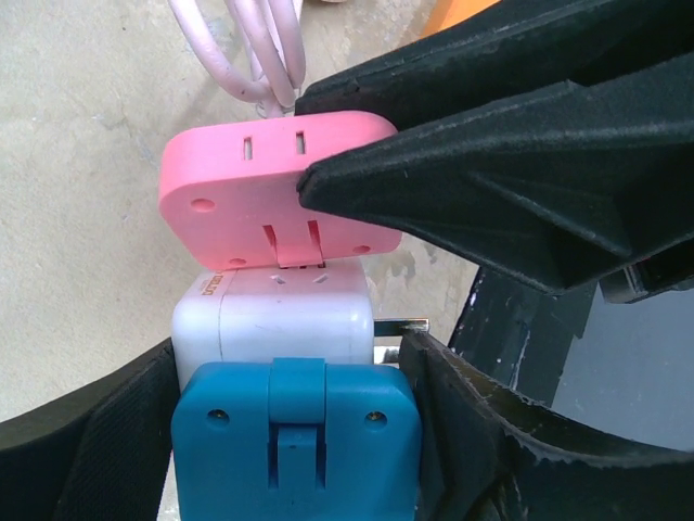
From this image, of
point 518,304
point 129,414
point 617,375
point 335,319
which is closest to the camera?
point 129,414

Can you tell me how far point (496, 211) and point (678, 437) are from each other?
0.51 m

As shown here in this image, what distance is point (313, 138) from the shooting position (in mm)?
110

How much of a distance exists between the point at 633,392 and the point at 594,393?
62 mm

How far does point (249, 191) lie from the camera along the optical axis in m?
0.11

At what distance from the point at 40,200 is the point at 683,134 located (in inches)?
9.58

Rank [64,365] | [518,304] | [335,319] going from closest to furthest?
[335,319] → [64,365] → [518,304]

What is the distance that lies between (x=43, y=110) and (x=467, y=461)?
0.24m

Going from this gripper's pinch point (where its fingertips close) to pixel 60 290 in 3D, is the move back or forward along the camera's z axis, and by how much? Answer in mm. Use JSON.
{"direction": "forward", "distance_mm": 68}

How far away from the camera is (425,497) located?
0.383 feet

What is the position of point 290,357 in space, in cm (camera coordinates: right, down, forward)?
(-1.5, 2.6, 12.2)

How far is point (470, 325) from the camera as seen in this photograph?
1.144ft

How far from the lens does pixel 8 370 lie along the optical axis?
0.20 meters

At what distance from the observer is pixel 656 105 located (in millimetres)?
84

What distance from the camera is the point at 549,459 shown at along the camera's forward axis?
6.8cm

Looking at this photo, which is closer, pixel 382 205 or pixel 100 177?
pixel 382 205

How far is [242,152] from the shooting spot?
11.1 cm

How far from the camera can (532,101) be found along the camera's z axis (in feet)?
0.31

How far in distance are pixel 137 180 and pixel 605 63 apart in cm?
21.3

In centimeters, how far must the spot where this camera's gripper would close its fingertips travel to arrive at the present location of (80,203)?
15.0

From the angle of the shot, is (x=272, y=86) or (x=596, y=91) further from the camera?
(x=272, y=86)

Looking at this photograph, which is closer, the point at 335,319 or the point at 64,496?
the point at 64,496

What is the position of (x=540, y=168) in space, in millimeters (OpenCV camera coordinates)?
(40, -19, 99)

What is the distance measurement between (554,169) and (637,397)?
0.44m

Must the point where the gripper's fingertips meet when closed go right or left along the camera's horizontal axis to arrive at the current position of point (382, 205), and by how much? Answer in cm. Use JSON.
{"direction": "right", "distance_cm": 2.2}

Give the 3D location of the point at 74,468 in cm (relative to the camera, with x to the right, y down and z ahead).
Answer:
(-4.7, 3.5, 7.6)

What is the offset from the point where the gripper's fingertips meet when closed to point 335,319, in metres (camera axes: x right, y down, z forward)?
(0.011, -0.010, -0.021)
